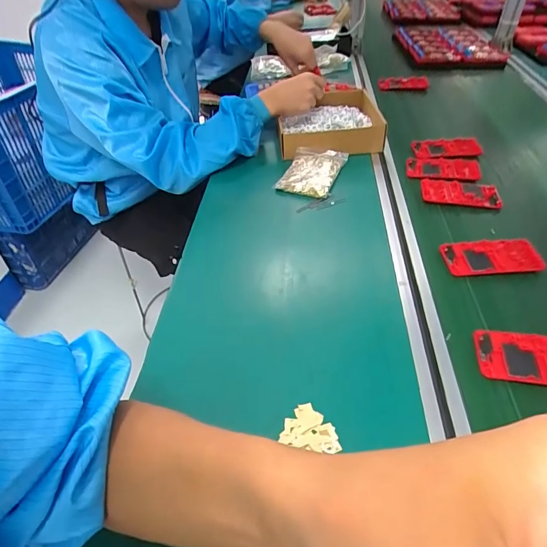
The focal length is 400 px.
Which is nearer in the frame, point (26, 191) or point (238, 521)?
point (238, 521)

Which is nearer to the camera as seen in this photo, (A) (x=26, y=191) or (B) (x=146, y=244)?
(B) (x=146, y=244)

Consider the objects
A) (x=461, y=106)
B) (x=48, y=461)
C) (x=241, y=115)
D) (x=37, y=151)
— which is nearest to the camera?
(x=48, y=461)

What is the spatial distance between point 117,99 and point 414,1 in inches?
61.10

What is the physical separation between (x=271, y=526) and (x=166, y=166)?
2.282 feet

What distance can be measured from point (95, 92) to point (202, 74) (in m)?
1.129

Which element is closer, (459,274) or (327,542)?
(327,542)

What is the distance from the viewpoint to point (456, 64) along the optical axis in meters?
1.163

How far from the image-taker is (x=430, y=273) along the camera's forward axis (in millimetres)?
552

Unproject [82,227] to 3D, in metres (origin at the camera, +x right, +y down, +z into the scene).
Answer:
(-0.857, -0.207, 1.770)

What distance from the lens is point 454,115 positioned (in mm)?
1013

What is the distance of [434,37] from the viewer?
1.329 meters

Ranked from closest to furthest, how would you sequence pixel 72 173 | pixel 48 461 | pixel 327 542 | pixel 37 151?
pixel 327 542, pixel 48 461, pixel 72 173, pixel 37 151

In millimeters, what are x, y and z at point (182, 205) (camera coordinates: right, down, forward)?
(-200, -150, 866)

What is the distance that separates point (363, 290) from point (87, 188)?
2.254 ft

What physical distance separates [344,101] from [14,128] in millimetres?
958

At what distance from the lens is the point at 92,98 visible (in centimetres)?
70.7

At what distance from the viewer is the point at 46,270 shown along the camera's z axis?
61.47 inches

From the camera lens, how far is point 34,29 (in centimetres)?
73.0

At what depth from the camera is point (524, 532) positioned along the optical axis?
0.105m

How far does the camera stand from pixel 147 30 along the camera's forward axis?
0.794 meters

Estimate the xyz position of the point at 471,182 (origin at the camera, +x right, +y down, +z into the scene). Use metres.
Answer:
(0.347, -0.159, 0.692)

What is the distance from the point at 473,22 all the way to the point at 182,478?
5.856 feet
